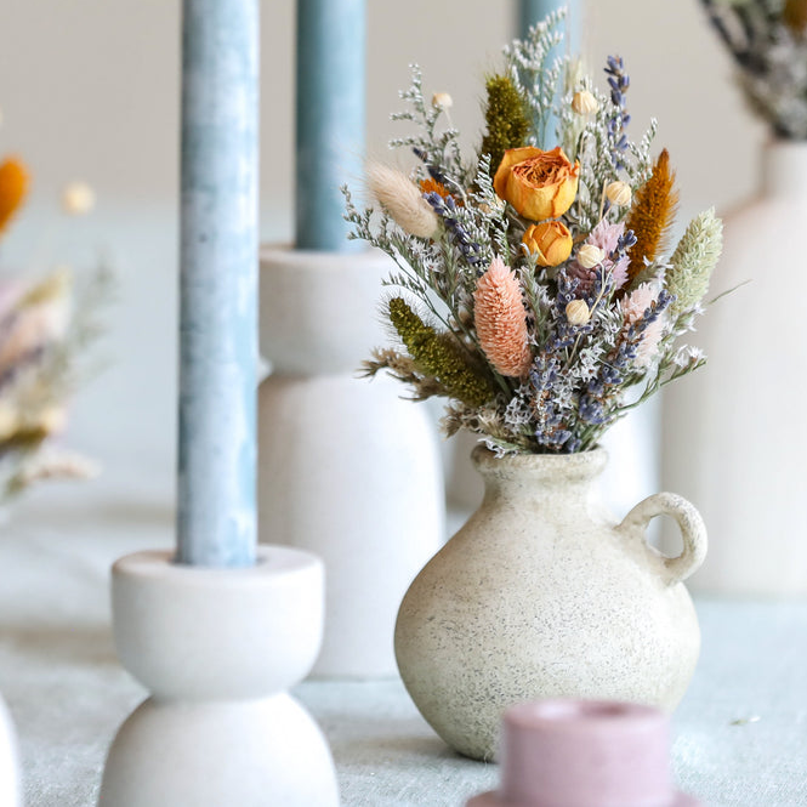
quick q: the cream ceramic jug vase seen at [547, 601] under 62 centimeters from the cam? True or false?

False

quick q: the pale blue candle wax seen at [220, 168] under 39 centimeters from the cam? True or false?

False

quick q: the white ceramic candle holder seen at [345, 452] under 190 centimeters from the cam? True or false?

True

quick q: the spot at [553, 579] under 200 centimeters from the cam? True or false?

True

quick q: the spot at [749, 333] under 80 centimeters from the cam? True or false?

False

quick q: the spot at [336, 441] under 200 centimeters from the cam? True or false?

True

